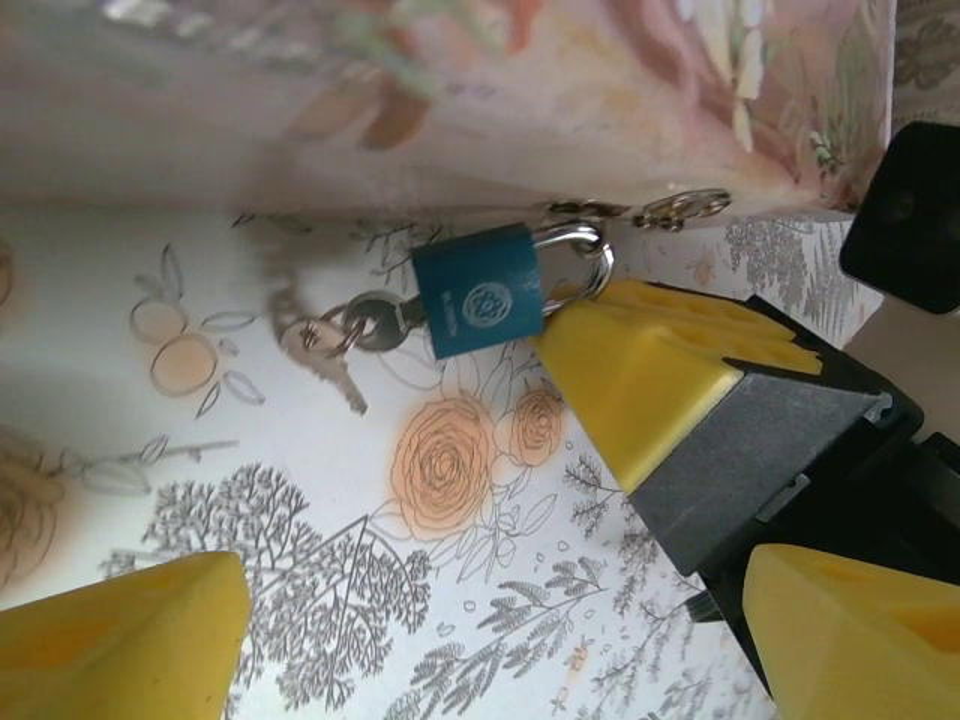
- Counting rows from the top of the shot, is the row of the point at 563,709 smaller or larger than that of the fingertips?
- larger
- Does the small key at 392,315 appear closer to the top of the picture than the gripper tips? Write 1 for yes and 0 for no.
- 1
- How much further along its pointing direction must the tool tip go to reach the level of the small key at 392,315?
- 72 millimeters
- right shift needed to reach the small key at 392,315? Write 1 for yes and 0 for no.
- 0
